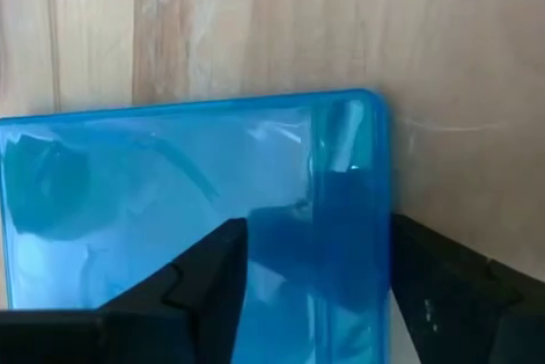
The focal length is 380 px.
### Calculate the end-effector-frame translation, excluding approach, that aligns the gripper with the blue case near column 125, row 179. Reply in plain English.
To line the gripper up with the blue case near column 125, row 179, it should move 6.3 cm left and 0.5 cm up.

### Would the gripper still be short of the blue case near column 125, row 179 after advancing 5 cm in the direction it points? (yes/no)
No.

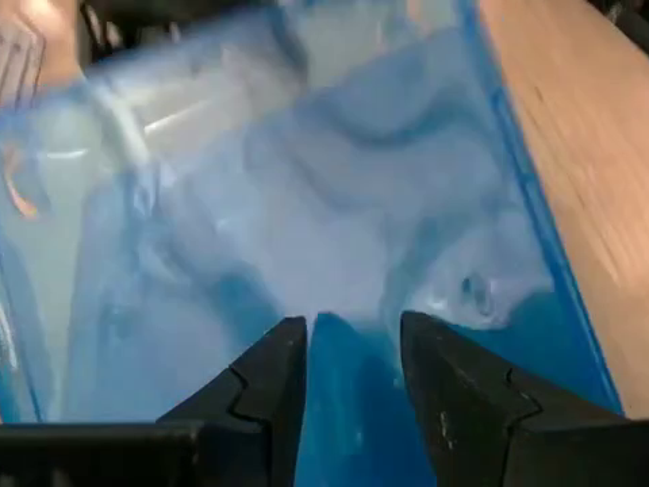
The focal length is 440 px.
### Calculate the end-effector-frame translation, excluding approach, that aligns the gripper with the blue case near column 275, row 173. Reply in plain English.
To line the gripper up with the blue case near column 275, row 173, it should move 2.3 cm left and 2.7 cm up.

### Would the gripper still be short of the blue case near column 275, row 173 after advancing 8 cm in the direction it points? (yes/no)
No.

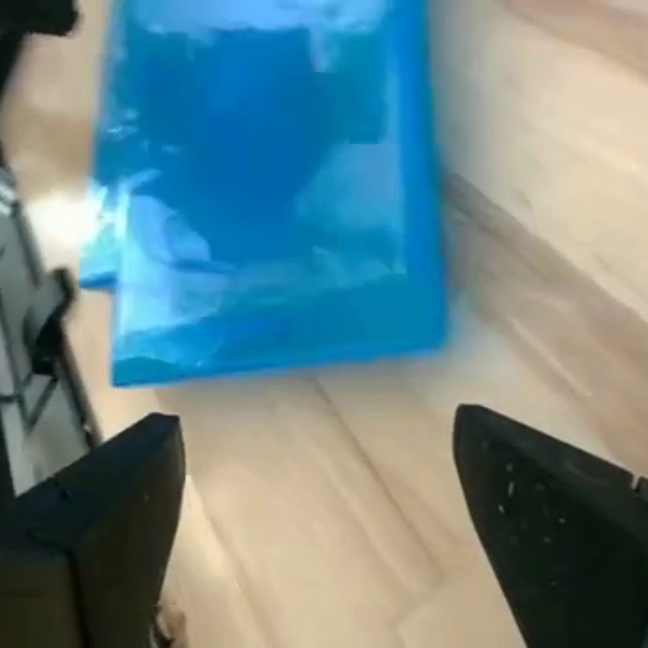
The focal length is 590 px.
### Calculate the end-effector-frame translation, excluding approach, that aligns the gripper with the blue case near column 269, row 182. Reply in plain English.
To line the gripper up with the blue case near column 269, row 182, it should move 1.0 cm left and 3.4 cm up.

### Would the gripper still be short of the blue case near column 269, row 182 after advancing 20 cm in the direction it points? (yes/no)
No.

